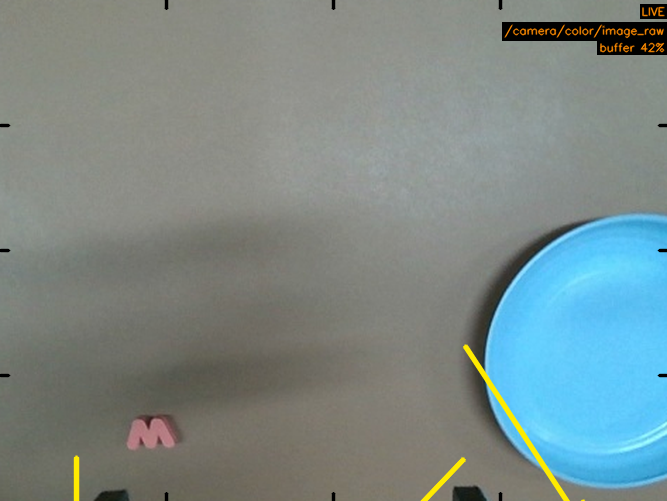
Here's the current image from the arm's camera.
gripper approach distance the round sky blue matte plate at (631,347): 23.7 cm
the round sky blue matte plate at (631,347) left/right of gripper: right
